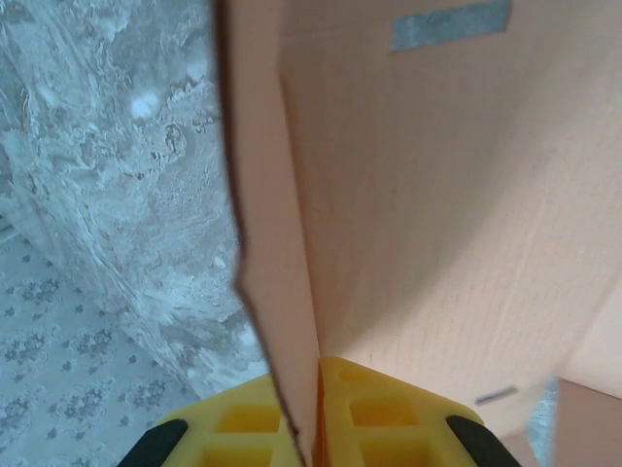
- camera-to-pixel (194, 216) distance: 256 millimeters
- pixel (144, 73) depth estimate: 200 millimeters
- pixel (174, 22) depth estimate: 169 millimeters
